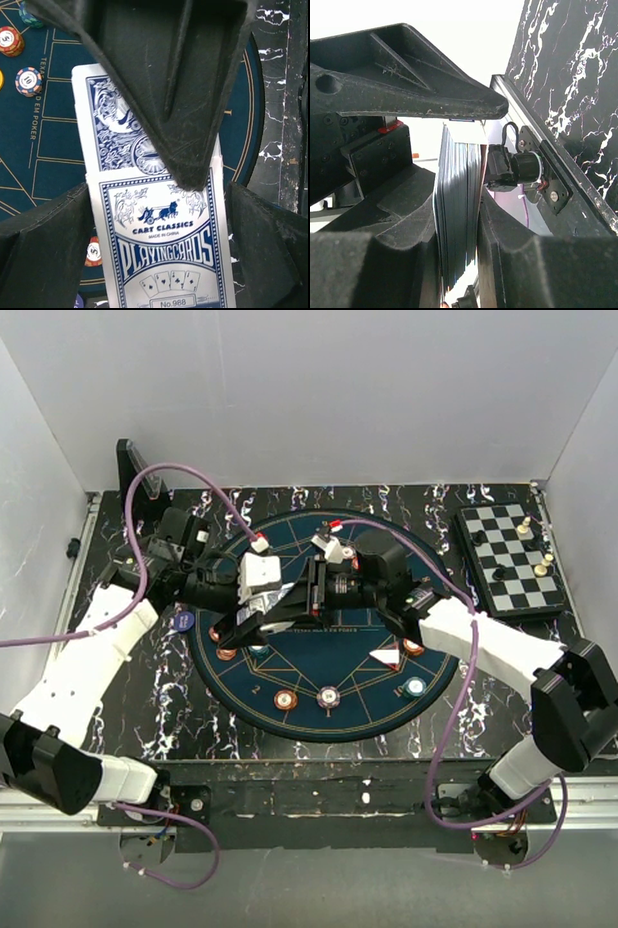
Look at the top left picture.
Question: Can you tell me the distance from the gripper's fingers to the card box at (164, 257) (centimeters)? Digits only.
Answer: 4.1

